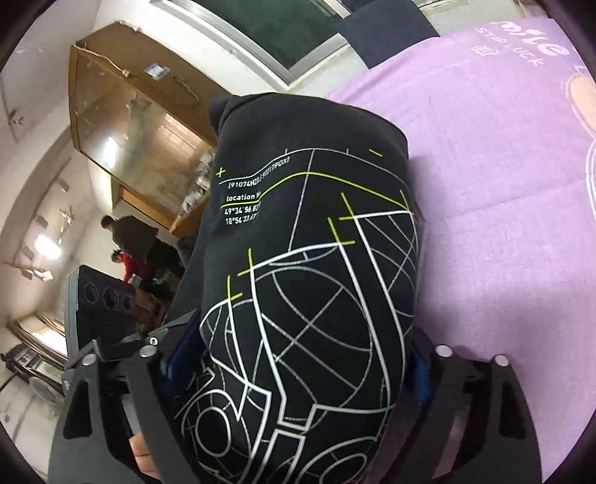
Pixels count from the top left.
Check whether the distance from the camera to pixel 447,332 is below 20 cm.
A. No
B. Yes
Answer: B
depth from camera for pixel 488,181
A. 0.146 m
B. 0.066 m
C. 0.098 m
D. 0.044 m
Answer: C
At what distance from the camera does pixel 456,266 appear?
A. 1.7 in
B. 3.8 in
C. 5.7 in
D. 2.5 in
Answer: B
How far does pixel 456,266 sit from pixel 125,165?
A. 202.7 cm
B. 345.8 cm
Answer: A
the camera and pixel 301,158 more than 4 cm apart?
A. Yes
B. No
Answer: A
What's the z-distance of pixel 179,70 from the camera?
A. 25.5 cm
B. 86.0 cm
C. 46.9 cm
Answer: B
